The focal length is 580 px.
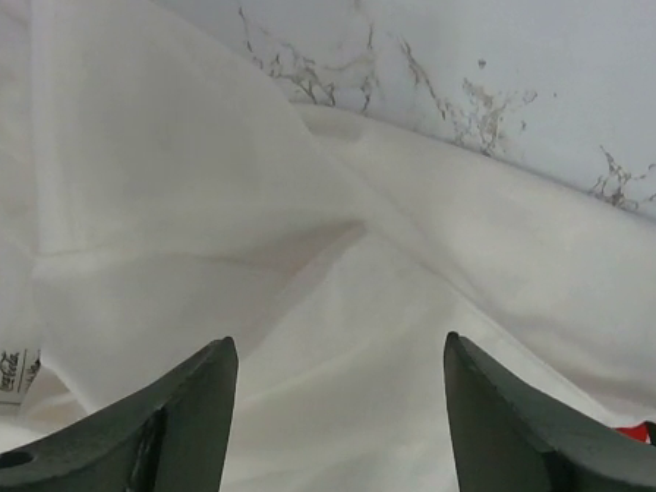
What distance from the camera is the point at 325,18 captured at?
0.200 m

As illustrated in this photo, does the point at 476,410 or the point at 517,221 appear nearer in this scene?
the point at 476,410

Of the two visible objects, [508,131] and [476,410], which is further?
[508,131]

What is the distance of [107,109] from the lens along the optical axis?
0.182m

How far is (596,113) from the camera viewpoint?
239 millimetres

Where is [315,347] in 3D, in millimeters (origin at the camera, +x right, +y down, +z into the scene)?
(-5, 38, 212)

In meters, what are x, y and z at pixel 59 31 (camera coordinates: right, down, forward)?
(-0.078, -0.063, 0.172)

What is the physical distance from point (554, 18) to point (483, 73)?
3.6 centimetres

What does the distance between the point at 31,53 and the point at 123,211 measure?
2.08 inches

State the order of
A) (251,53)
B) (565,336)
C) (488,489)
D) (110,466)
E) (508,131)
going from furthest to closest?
(565,336), (508,131), (251,53), (488,489), (110,466)

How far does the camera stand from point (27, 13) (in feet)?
0.575

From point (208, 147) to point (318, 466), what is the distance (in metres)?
0.138

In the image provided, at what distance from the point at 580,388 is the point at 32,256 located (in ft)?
0.787

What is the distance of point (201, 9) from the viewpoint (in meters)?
0.188

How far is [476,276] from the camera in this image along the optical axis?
0.777ft

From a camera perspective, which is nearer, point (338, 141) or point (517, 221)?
point (338, 141)

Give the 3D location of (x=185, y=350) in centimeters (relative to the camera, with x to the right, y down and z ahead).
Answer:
(-5.2, 3.8, 20.8)

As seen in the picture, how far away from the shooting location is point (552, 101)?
23.2cm

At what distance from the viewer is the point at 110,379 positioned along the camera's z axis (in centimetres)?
19.4

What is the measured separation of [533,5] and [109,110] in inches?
6.27

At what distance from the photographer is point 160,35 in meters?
0.177

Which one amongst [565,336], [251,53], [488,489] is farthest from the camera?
[565,336]

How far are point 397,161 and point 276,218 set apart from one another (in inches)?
1.98
